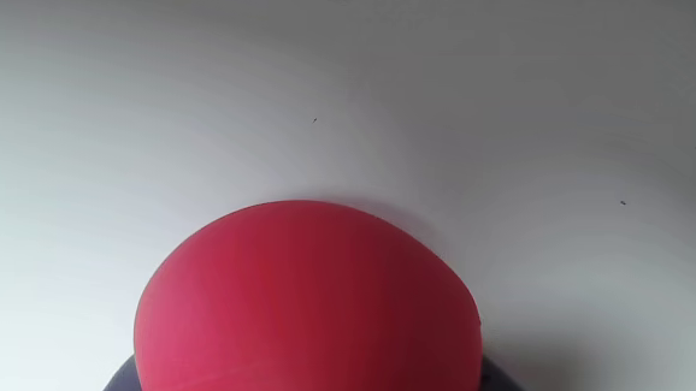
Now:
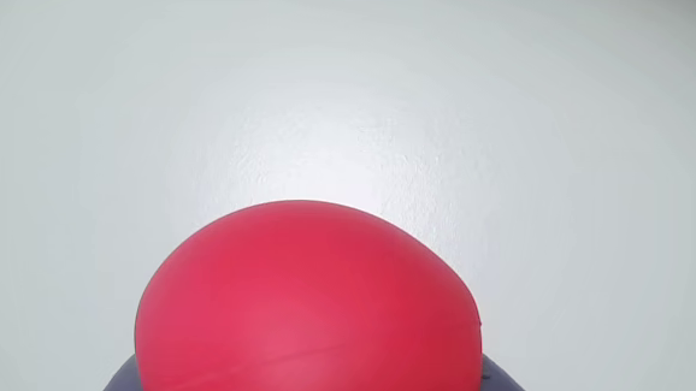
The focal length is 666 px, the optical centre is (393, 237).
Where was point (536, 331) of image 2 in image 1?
out of view
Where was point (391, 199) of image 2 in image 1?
out of view
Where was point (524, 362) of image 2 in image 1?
out of view
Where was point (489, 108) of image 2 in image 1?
out of view
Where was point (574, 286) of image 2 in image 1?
out of view
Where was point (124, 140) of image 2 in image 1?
out of view
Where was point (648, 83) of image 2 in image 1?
out of view
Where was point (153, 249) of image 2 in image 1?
out of view
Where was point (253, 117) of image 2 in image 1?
out of view
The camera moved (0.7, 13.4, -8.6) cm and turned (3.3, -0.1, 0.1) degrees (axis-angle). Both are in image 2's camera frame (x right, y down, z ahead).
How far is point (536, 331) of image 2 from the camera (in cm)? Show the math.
Same point in image 1: out of view, so can't triangulate
Depth by eye ≈ 20.2 cm
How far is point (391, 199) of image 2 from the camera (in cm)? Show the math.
Same point in image 1: out of view, so can't triangulate
Depth by eye ≈ 20.9 cm
